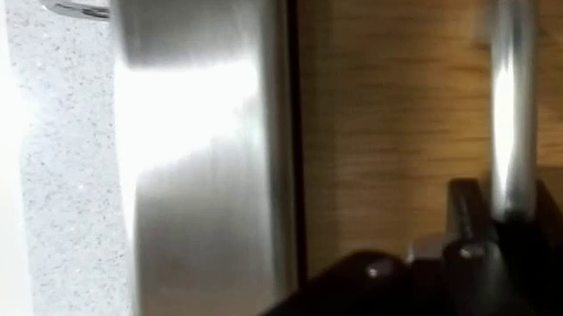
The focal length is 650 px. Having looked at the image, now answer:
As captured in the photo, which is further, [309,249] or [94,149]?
[94,149]

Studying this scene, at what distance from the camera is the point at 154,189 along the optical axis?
150mm

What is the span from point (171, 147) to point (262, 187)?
0.85 inches

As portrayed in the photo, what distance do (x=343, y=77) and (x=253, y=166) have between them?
3.4 cm

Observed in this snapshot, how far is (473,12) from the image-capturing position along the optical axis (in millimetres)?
156

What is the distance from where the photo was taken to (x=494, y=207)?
144mm

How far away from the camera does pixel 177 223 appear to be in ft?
0.495

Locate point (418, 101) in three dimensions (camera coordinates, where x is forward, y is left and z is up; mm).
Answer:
(161, -34, 14)

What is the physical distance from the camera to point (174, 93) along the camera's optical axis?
146mm

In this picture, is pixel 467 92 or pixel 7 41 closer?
pixel 467 92

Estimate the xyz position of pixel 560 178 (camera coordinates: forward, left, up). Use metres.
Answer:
(0.162, -0.072, -0.005)

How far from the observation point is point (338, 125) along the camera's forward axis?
0.535 ft

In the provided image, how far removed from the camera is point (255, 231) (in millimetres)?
150

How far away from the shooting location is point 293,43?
0.525 feet

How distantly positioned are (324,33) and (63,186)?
859 millimetres

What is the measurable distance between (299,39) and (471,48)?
43mm

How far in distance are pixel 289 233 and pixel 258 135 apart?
0.024 m

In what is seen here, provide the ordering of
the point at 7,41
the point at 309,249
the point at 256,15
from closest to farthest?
the point at 256,15 → the point at 309,249 → the point at 7,41

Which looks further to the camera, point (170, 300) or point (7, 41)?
point (7, 41)

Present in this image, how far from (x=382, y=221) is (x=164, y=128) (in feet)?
0.193

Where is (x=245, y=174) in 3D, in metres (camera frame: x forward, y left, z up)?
(0.147, 0.008, -0.004)

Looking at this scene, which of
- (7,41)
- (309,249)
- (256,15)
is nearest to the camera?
(256,15)

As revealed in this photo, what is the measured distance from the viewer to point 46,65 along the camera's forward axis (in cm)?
92.5
